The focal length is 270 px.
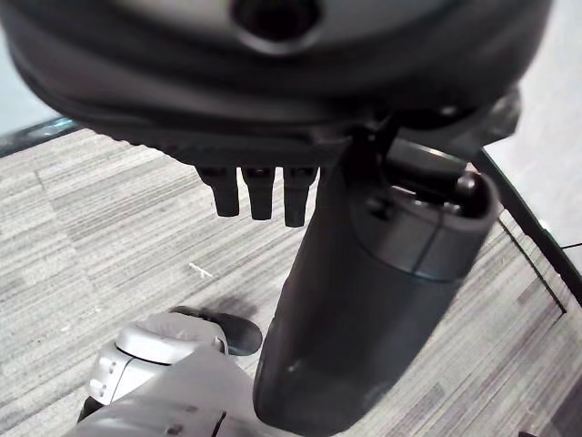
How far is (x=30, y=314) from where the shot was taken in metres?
0.465

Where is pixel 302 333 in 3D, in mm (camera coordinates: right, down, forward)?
(3, 30, 79)

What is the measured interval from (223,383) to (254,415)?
0.165 feet

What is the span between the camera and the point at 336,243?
6.4 centimetres

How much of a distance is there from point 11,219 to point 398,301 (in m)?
0.693

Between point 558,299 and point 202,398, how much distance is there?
39.78 inches

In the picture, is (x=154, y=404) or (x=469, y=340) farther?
(x=469, y=340)

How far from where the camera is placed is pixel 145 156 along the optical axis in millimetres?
594

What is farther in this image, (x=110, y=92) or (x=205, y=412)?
(x=205, y=412)

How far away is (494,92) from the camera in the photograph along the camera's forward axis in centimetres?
4.7

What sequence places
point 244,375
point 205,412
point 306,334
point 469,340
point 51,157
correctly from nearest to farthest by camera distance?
point 306,334 → point 205,412 → point 244,375 → point 51,157 → point 469,340

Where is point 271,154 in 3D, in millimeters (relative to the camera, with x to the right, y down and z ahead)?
(-5, -18, 65)

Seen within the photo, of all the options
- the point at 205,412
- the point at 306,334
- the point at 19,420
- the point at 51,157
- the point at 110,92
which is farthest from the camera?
the point at 51,157

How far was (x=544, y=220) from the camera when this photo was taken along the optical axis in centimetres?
81.3

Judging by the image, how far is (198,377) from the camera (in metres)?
0.214

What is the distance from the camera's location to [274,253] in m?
0.615

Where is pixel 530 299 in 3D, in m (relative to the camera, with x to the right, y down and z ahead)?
(0.656, 0.193, 0.742)

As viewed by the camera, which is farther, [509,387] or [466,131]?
[509,387]

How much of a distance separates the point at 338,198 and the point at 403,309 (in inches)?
1.20

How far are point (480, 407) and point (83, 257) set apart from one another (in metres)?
0.915

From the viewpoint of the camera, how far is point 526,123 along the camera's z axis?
2.371 ft

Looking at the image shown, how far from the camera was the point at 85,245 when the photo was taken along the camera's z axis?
515 mm

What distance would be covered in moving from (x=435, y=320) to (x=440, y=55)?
59mm
